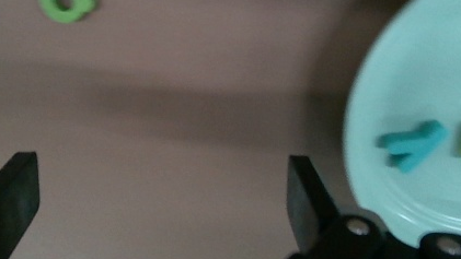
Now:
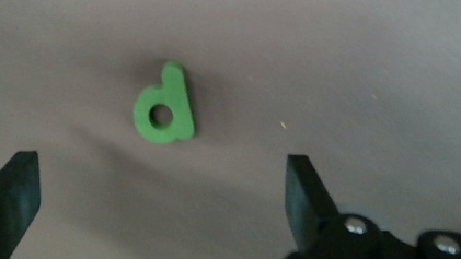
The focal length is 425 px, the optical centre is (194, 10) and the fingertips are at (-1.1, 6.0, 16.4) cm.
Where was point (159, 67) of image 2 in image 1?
out of view
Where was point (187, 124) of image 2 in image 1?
out of view
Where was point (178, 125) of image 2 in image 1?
[81, 2]
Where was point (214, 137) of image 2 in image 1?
[113, 2]
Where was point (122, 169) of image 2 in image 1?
[48, 53]
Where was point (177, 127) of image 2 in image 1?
[80, 4]
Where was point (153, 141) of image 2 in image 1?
[66, 21]
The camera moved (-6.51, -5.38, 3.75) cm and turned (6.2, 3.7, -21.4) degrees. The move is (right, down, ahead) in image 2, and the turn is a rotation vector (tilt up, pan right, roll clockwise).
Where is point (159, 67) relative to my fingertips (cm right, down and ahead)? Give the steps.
Match in image 1: out of view, so can't triangulate
Depth by eye ≈ 18.0 cm
Right of the camera = (x − centre x) × depth / focal length = (159 − 194) × 18.0 / 425 = -1.5 cm
Down from the camera = (y − centre y) × depth / focal length = (67 − 10) × 18.0 / 425 = 2.4 cm
From the fingertips = (right, down, depth) − fingertips = (-1.5, 2.4, 18.0) − (-1.1, 6.0, 16.4) = (-0.4, -3.6, 1.6) cm
If I closed now, would that point be between the fingertips? no
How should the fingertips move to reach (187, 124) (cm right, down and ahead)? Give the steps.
Match in image 1: out of view, so can't triangulate
Depth by eye ≈ 17.6 cm
Right of the camera = (x − centre x) × depth / focal length = (187 − 194) × 17.6 / 425 = -0.3 cm
Down from the camera = (y − centre y) × depth / focal length = (124 − 10) × 17.6 / 425 = 4.7 cm
From the fingertips = (right, down, depth) − fingertips = (-0.3, 4.7, 17.6) − (-1.1, 6.0, 16.4) = (0.8, -1.3, 1.2) cm
If I closed now, would that point be between the fingertips? maybe
